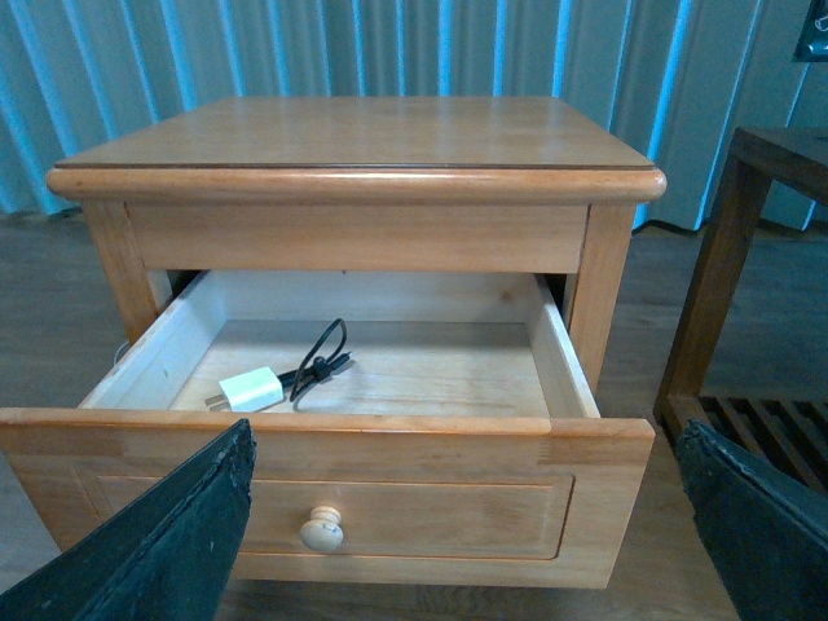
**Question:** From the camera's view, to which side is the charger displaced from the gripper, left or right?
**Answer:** left

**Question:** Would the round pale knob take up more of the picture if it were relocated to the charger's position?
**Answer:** no

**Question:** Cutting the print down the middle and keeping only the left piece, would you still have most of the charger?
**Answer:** yes

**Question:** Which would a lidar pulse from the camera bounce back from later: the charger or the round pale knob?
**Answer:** the charger

